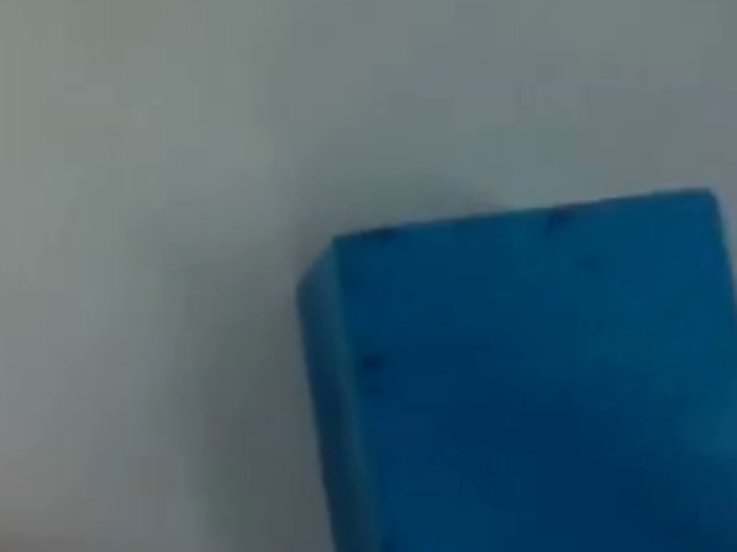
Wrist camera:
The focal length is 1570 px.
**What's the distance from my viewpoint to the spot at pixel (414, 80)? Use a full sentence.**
Along the camera's viewing axis, the spot at pixel (414, 80) is 24.8 centimetres out.

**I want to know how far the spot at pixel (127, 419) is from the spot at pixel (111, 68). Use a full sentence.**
A string stretched from the spot at pixel (127, 419) to the spot at pixel (111, 68) would measure 5.5 centimetres.

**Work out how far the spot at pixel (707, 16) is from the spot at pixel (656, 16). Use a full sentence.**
The direct distance between the spot at pixel (707, 16) and the spot at pixel (656, 16) works out to 0.8 centimetres.

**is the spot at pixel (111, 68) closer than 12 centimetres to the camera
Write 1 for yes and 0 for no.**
0

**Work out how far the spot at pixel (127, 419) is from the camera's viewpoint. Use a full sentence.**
From the viewpoint of this photo, the spot at pixel (127, 419) is 23.3 centimetres away.

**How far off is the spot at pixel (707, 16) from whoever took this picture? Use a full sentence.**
In this image, the depth of the spot at pixel (707, 16) is roughly 25.5 centimetres.

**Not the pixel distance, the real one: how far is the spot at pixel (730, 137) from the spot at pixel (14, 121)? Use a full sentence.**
The distance from the spot at pixel (730, 137) to the spot at pixel (14, 121) is 11.1 centimetres.

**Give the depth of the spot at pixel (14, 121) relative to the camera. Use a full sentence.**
The spot at pixel (14, 121) appears at a camera distance of 23.9 centimetres.

